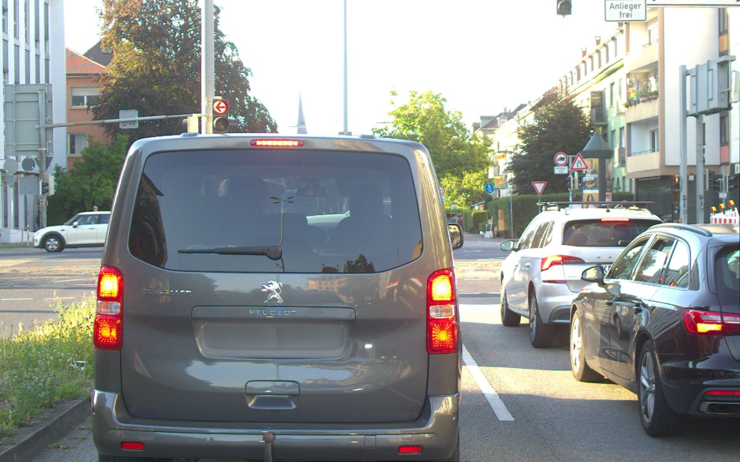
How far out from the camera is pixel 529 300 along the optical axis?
51.6ft

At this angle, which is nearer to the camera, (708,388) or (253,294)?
(253,294)

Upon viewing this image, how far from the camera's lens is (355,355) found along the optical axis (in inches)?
248

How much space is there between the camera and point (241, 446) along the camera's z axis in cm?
615

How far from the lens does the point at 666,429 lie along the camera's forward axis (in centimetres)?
859

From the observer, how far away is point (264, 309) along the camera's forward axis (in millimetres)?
6236

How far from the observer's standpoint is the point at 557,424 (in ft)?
30.9

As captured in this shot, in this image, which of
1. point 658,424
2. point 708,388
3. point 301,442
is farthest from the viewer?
point 658,424

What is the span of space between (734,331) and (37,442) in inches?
168

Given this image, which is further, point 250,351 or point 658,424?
point 658,424

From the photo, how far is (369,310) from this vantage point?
6231mm

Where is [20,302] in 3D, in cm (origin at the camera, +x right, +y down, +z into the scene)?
(-571, 124, 2175)

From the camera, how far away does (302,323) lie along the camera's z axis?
626 centimetres

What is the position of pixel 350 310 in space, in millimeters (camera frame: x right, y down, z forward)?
(-82, 394, 6229)

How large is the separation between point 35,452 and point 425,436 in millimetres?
2804

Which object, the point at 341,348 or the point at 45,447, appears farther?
the point at 45,447

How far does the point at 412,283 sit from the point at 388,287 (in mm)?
121

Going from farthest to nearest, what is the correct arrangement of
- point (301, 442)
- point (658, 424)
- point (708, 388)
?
point (658, 424), point (708, 388), point (301, 442)

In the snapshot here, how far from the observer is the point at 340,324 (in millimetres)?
6243

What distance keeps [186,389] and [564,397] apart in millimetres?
5374

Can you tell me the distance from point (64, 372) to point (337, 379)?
191 inches

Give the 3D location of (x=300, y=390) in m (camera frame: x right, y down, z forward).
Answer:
(-0.32, 0.77, 6.25)

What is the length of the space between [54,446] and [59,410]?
0.70 m
